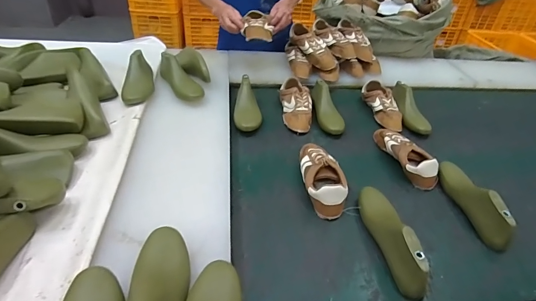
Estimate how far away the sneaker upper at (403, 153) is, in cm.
91.2
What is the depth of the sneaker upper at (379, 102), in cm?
111.8
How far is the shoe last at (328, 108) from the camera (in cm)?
106.1
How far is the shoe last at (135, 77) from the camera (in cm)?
99.7
